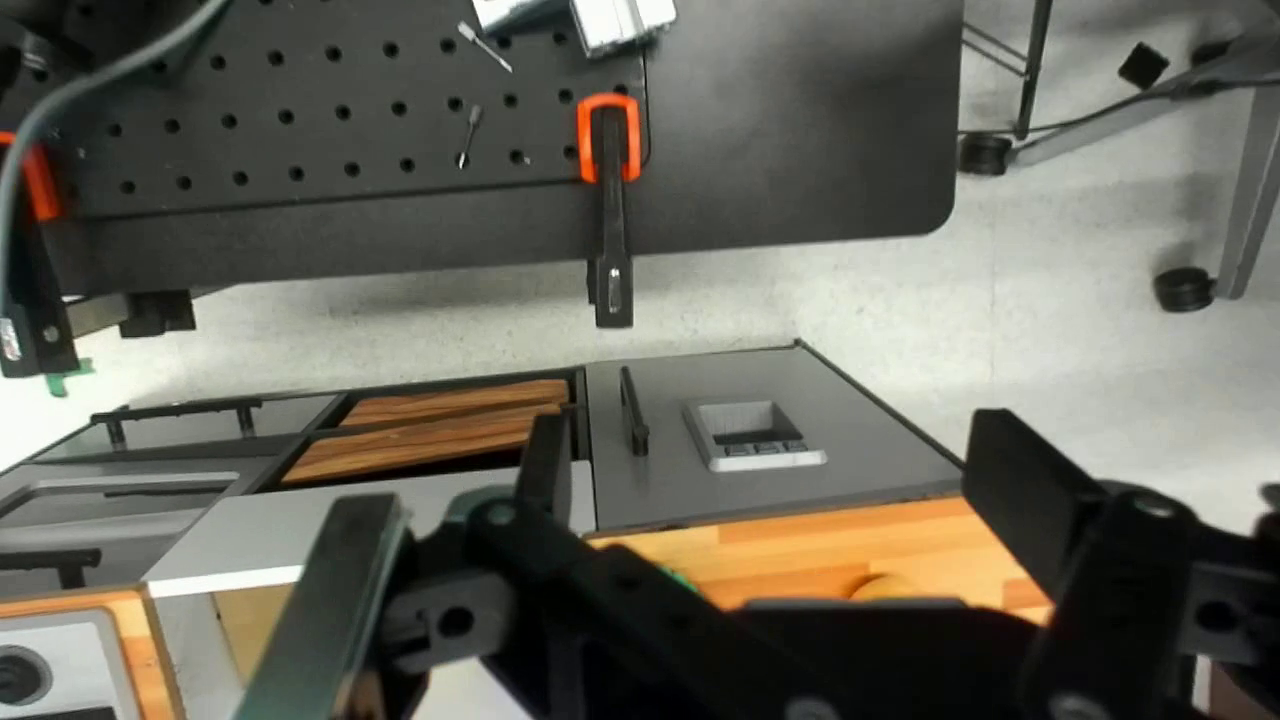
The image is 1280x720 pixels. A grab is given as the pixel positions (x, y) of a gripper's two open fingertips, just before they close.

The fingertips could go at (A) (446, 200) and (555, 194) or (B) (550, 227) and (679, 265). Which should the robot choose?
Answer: B

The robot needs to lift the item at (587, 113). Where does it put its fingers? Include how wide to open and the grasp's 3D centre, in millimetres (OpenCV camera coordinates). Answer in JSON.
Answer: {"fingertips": [[579, 206], [646, 207]], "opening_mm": 32, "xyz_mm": [-13, -73, 348]}

